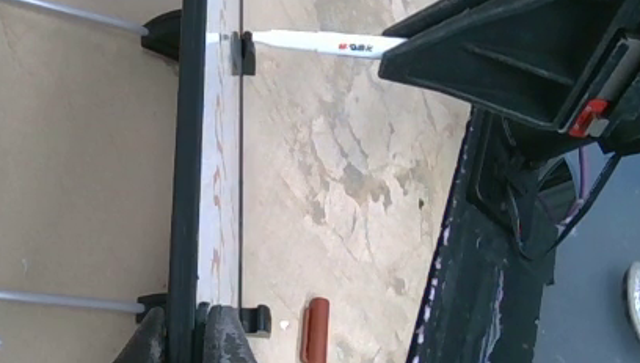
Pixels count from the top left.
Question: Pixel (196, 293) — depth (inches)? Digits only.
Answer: 5.1

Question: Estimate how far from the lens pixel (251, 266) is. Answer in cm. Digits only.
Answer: 38.1

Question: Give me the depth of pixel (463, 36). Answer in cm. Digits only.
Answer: 29.9

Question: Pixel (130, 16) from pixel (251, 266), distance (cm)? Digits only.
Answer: 15.9

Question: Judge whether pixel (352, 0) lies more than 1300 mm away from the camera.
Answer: No.

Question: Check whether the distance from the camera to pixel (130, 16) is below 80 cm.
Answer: Yes.

